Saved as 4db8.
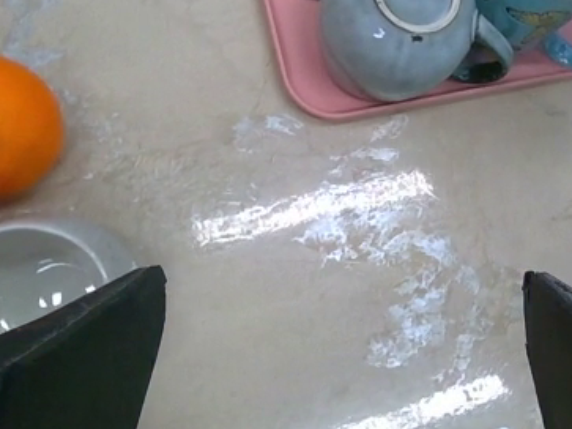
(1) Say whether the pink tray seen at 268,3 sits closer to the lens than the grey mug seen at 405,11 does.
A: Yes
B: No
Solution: B
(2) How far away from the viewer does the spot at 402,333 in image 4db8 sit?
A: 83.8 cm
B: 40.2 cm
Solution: B
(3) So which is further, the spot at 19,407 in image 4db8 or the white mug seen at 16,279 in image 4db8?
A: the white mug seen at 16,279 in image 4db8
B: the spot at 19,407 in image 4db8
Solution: A
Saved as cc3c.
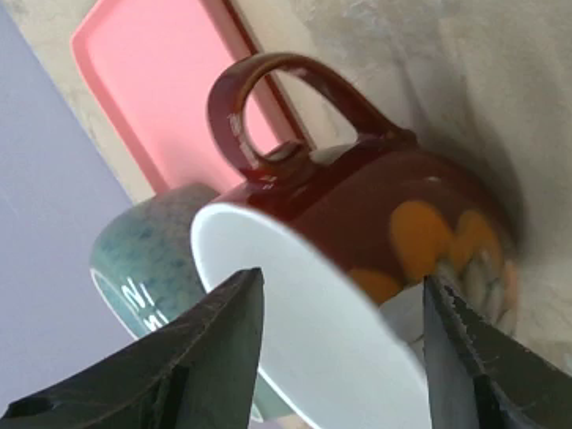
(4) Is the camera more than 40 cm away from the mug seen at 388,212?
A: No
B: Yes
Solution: A
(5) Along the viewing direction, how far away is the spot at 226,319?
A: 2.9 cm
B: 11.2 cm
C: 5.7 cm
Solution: B
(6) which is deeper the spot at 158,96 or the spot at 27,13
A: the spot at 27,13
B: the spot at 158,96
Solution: A
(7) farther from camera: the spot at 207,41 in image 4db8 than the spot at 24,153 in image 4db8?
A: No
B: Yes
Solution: B
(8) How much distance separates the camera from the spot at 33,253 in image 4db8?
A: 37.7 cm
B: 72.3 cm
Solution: A
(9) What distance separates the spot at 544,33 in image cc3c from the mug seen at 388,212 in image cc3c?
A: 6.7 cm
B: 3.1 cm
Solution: A
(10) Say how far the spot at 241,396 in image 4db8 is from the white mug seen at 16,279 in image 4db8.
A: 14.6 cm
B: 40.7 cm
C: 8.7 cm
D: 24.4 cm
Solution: A
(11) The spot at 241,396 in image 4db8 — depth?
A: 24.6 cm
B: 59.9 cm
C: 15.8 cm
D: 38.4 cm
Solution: D
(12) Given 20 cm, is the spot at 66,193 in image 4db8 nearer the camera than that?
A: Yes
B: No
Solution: B
